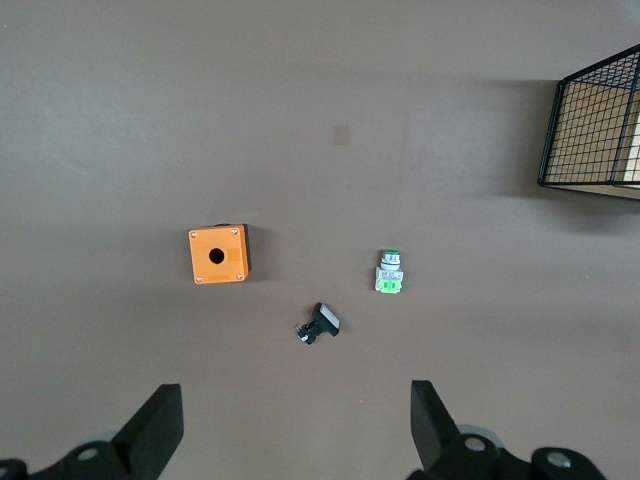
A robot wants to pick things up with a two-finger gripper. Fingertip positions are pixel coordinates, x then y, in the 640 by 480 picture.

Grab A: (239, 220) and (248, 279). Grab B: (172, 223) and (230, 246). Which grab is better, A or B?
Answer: A

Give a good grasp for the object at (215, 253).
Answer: [[194, 224], [252, 246]]

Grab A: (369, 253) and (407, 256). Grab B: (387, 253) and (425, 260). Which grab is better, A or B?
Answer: A

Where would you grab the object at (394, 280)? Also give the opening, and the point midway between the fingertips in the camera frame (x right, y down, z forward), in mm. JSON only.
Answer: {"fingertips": [[369, 267], [407, 271]], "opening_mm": 59, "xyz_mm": [102, 40, 605]}

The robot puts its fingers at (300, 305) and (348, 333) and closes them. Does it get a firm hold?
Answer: Yes

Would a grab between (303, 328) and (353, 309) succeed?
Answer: No

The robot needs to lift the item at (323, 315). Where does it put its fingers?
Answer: [[307, 297], [325, 342]]

